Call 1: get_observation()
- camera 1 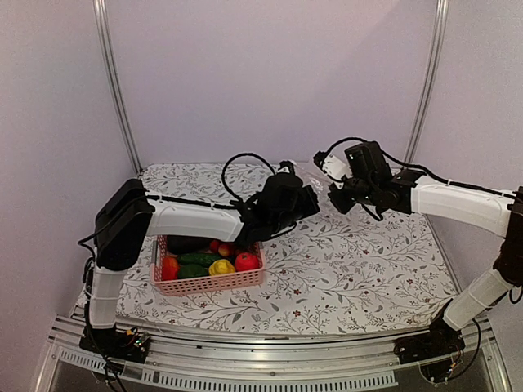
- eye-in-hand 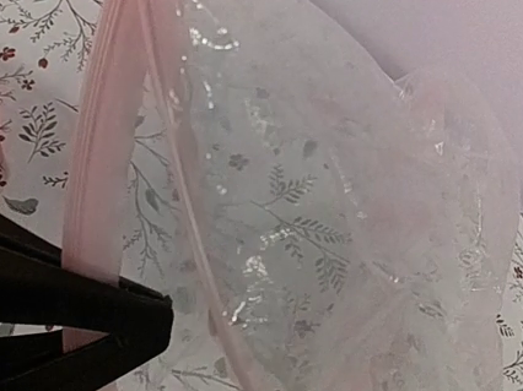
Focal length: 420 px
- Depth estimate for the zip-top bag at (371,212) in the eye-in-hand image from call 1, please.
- 0.348 metres
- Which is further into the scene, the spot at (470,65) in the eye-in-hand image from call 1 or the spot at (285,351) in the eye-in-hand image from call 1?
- the spot at (470,65) in the eye-in-hand image from call 1
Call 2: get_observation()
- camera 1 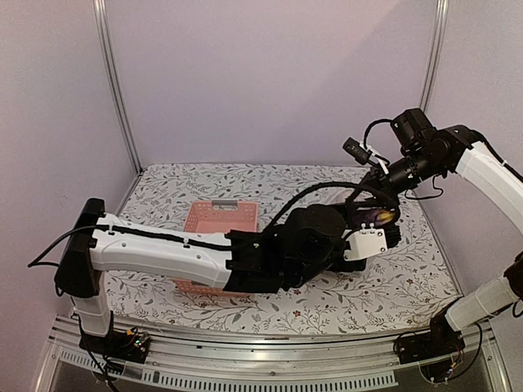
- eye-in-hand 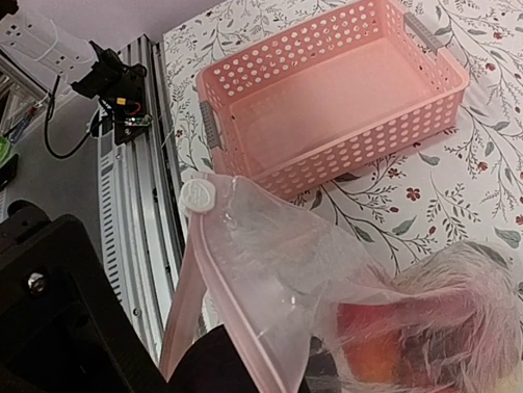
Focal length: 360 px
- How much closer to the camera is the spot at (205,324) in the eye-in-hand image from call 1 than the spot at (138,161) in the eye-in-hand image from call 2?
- 0.277 metres
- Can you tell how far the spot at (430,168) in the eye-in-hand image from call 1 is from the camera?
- 0.388 metres
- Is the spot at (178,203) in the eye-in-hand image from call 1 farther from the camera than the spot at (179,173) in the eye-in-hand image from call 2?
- no
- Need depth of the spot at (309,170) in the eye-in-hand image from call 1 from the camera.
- 0.350 metres
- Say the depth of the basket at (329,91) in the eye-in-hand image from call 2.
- 0.473 metres
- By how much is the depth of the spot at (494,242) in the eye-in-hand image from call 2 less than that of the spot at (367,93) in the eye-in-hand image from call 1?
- 0.098 metres
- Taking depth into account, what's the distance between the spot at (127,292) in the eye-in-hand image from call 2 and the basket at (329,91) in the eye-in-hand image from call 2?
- 0.399 metres
